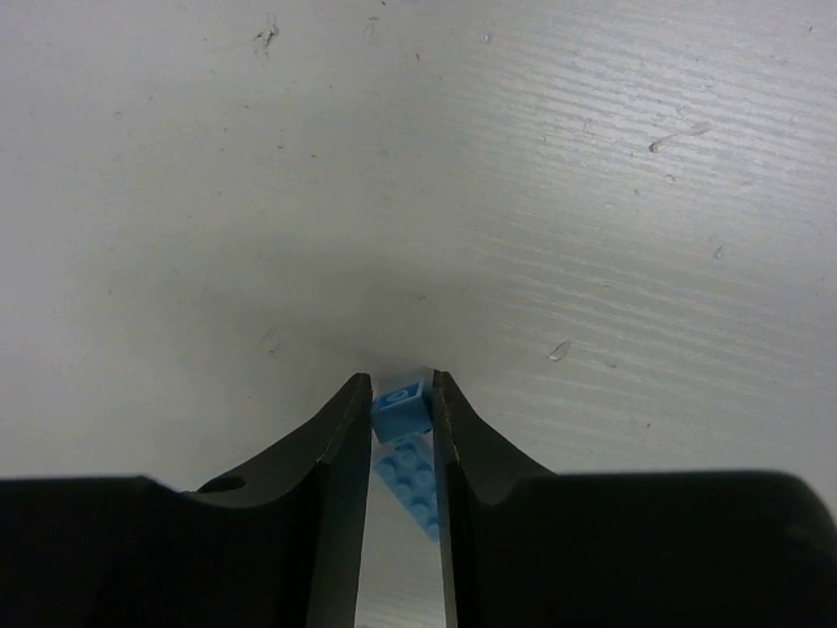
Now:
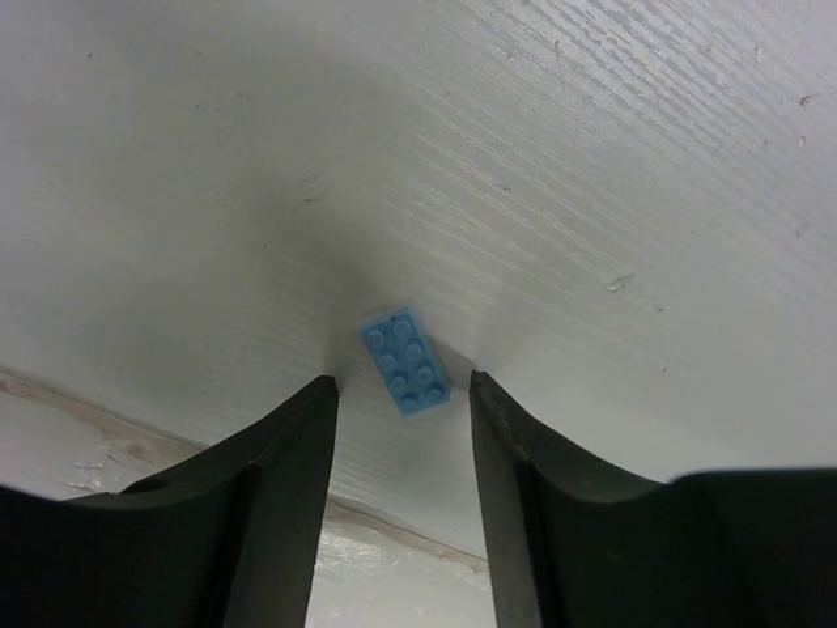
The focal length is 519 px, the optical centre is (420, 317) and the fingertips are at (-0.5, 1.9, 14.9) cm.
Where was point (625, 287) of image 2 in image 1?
[567, 353]
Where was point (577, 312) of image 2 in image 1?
[530, 388]
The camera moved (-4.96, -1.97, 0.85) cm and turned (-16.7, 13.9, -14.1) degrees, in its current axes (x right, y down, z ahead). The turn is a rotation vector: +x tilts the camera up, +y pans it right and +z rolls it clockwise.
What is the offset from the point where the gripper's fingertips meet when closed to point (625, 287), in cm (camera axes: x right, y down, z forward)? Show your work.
In image 1: (567, 353)
Lens distortion: small
With the camera's turn undone = (567, 353) rotated by (16.7, -13.9, 14.1) degrees = (445, 221)
Shift in x = 445 - 625 = -180 px
Pixels from centre = 445 - 420 = 25 px
Depth = (focal length × move right - pixels from centre × move ahead) / shift = (519 × (-4.96) - 25 × 0.85) / (-180) = (-2574.24 - 21.25) / (-180) = -2595.49 / (-180) = 14.4 cm
Right of the camera = (x - centre x) × depth / focal length = (625 - 420) × 14.4 / 519 = 5.7 cm
Down from the camera = (y - centre y) × depth / focal length = (287 - 317) × 14.4 / 519 = -0.8 cm
Offset = (right, down, depth) - fingertips = (5.7, -0.8, 14.4) - (-0.5, 1.9, 14.9) = (6.2, -2.7, -0.5) cm
Between the fingers? no
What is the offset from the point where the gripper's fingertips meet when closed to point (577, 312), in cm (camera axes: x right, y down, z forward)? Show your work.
In image 1: (530, 388)
Lens distortion: small
With the camera's turn undone = (530, 388) rotated by (16.7, -13.9, 14.1) degrees = (401, 245)
Shift in x = 401 - 577 = -176 px
Pixels from centre = 401 - 420 = -19 px
Depth = (focal length × move right - pixels from centre × move ahead) / shift = (519 × (-4.96) - (-19) × 0.85) / (-176) = (-2574.24 - (-16.15)) / (-176) = -2558.09 / (-176) = 14.5 cm
Right of the camera = (x - centre x) × depth / focal length = (577 - 420) × 14.5 / 519 = 4.4 cm
Down from the camera = (y - centre y) × depth / focal length = (312 - 317) × 14.5 / 519 = -0.1 cm
Offset = (right, down, depth) - fingertips = (4.4, -0.1, 14.5) - (-0.5, 1.9, 14.9) = (4.9, -2.0, -0.4) cm
Between the fingers? maybe
